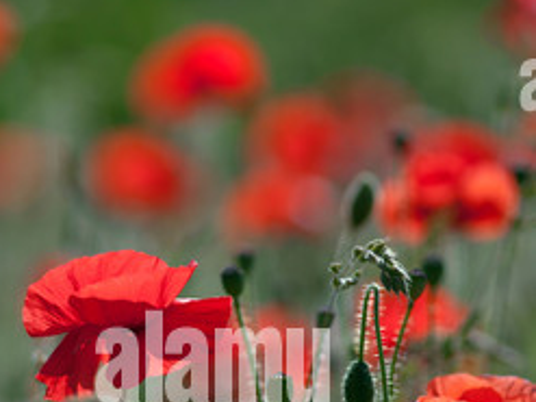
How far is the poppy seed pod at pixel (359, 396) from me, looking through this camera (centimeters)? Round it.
Approx. 70 cm

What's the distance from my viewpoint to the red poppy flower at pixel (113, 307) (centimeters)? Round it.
Approx. 69 cm

